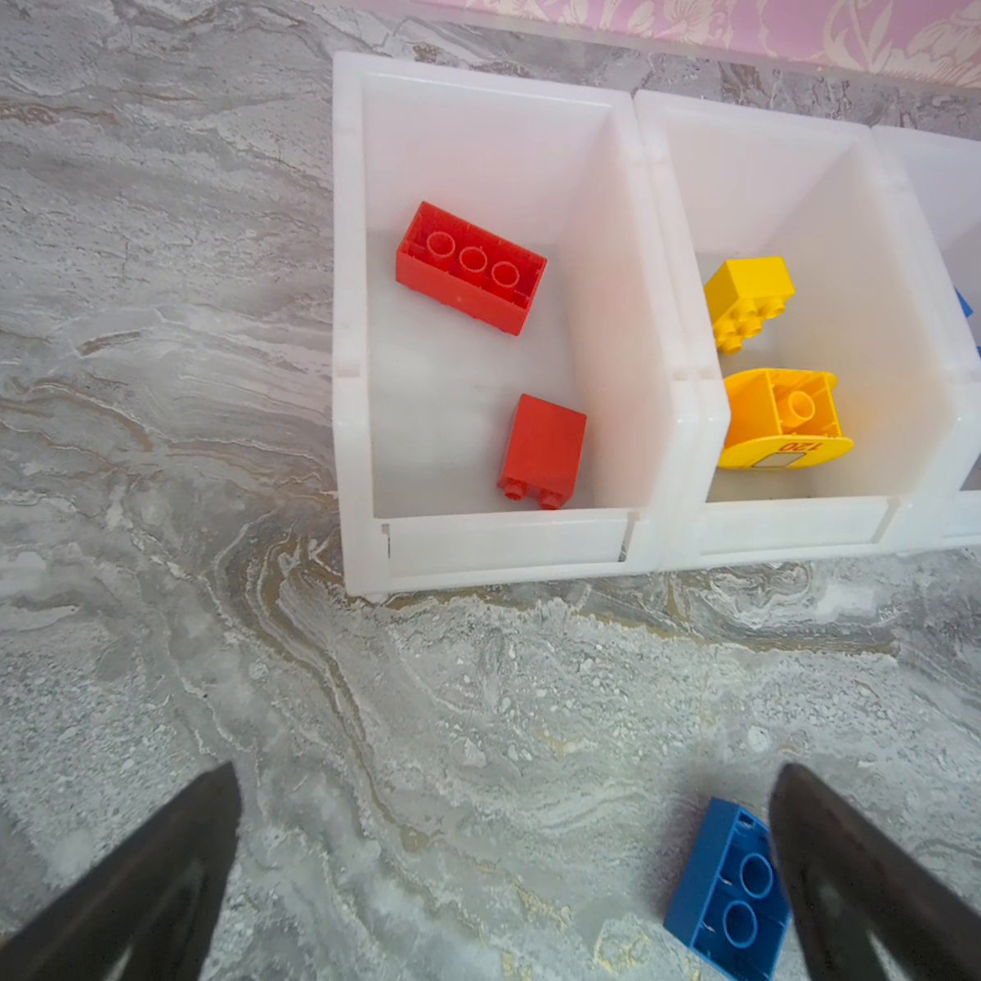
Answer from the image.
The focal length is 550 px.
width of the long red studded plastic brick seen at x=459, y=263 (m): 0.038
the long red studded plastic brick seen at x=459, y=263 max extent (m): 0.065
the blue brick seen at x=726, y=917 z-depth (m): 0.199
